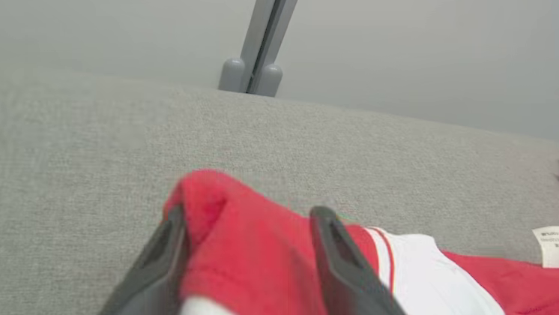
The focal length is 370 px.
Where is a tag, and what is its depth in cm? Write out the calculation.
Position in the image: (554, 238)
Endpoints: (550, 226), (557, 268)
Span in the image = sqrt((557 - 550)^2 + (268 - 226)^2) = 43 px
Physical span ≈ 3.0 cm
Distance = focal length * physical span / span in the image = 370 * 3.0 / 43 = 25.8 cm
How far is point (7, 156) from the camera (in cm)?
23.8
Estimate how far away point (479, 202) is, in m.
0.34
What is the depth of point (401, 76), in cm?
72.8
